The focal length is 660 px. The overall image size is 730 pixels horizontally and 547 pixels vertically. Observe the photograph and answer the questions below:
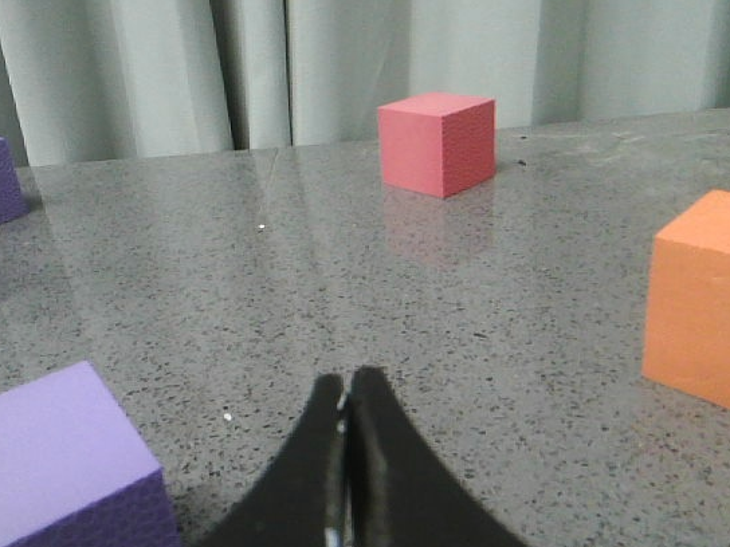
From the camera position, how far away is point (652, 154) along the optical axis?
1.714 feet

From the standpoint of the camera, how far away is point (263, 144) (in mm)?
630

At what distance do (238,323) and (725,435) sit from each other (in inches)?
8.35

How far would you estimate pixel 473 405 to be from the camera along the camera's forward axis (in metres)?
0.262

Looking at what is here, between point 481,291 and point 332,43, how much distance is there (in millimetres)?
343

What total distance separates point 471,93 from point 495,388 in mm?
426

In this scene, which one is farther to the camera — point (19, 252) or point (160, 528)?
point (19, 252)

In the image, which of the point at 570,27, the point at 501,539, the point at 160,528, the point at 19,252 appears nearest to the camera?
the point at 501,539

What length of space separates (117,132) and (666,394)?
55.9cm

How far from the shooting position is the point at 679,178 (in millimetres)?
470

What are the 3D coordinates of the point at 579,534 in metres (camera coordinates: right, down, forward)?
(0.064, 0.078, 0.206)

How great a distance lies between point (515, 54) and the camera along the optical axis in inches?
23.67

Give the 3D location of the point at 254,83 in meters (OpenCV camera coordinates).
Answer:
(-0.103, -0.177, 0.605)

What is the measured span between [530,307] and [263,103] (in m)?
0.379

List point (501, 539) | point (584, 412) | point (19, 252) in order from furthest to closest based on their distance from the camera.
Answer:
point (19, 252) > point (584, 412) > point (501, 539)

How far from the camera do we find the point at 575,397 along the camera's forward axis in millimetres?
263

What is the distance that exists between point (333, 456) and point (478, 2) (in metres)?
0.581

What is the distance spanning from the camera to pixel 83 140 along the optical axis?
0.635 metres

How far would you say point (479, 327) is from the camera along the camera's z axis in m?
0.313

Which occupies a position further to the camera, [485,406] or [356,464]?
[485,406]

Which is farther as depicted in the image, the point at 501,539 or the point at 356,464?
the point at 356,464

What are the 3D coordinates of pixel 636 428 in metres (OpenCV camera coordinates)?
(0.098, 0.055, 0.245)

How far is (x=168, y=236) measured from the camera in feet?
1.445
